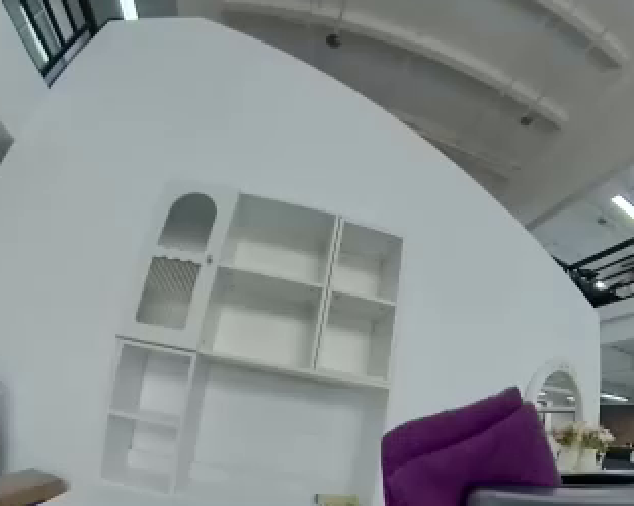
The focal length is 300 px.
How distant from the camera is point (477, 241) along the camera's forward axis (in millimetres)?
1691

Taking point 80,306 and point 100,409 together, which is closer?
point 100,409

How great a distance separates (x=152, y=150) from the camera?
1601 mm

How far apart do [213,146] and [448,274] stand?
1.399 m

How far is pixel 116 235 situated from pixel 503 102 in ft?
17.654

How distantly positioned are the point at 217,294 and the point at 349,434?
0.798 m

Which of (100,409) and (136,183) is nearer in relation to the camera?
(100,409)

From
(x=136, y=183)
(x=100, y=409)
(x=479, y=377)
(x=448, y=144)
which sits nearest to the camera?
(x=100, y=409)

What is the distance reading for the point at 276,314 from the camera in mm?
1293

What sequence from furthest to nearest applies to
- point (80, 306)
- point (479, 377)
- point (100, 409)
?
1. point (479, 377)
2. point (80, 306)
3. point (100, 409)

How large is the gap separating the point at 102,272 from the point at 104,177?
54.8 cm

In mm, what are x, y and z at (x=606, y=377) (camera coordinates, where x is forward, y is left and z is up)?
(3539, -4798, -1638)

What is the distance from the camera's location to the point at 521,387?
134.3cm

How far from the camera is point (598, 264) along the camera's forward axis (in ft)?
12.717

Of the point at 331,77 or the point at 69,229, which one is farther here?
the point at 331,77

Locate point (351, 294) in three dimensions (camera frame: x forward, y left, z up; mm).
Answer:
(1125, -127, -150)

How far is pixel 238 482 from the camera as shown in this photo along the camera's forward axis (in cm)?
94.5

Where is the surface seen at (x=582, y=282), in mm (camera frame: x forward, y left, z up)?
(3768, -3958, -151)

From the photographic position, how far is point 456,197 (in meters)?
1.808

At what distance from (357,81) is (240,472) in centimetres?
499.3

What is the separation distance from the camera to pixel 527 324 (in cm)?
152.2

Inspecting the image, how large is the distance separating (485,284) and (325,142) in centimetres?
118.0

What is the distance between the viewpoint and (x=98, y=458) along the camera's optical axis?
738mm
